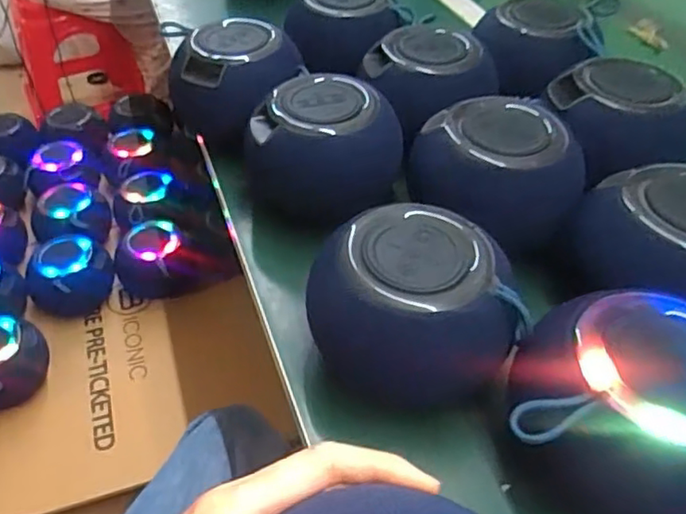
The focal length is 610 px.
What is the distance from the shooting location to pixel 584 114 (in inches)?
20.28

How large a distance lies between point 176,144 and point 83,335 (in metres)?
0.46

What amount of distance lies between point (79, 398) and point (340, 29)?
616 millimetres

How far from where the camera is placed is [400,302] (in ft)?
1.14

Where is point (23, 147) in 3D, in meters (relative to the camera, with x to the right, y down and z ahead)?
(-0.600, -0.206, 1.085)

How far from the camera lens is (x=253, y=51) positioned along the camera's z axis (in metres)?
0.55

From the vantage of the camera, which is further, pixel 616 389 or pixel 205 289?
pixel 205 289

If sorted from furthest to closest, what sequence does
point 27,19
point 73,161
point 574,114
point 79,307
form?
point 27,19
point 73,161
point 79,307
point 574,114

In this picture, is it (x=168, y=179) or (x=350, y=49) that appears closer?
(x=350, y=49)

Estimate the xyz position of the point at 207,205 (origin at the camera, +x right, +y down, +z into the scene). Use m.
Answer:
(-0.234, -0.089, 1.016)

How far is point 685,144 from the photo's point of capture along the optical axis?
51.9cm

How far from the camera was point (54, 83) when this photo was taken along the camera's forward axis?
1.71 meters

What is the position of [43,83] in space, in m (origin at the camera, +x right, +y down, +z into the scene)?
(-0.874, -0.508, 1.684)

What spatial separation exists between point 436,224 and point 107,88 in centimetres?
200.9

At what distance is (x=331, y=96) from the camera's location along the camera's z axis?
49.9cm

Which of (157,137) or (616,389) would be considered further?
(157,137)

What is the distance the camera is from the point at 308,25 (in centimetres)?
65.3

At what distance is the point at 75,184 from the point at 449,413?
857 mm

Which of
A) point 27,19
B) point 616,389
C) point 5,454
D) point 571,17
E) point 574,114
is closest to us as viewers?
point 616,389

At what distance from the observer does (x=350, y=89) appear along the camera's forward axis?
0.51 meters

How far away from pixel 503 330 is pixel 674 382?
3.54 inches

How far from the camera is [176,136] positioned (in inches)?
48.11

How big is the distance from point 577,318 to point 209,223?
2.422ft
